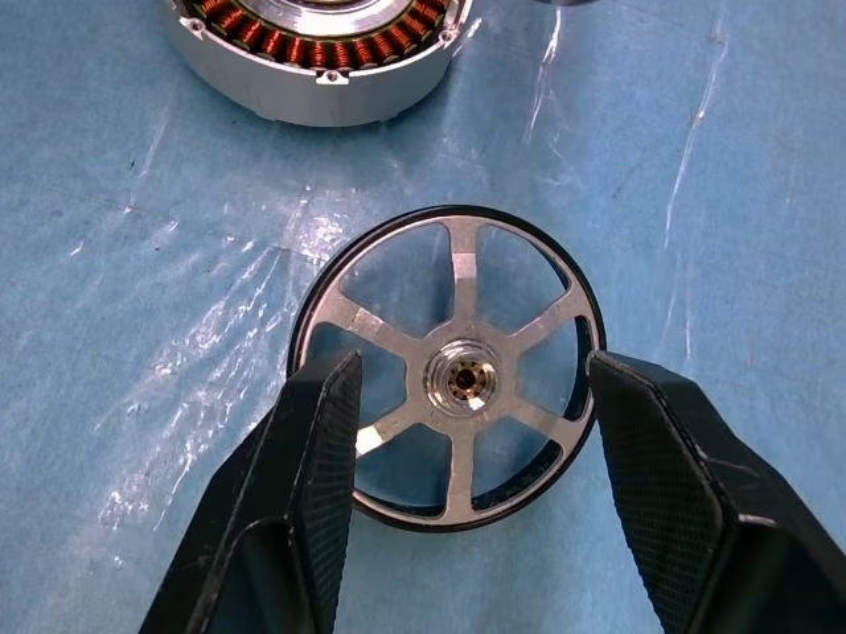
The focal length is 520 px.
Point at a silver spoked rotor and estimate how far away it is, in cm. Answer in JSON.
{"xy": [463, 369], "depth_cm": 12.8}
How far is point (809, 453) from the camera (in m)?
0.178
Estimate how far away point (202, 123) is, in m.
0.153
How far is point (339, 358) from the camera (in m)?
0.088
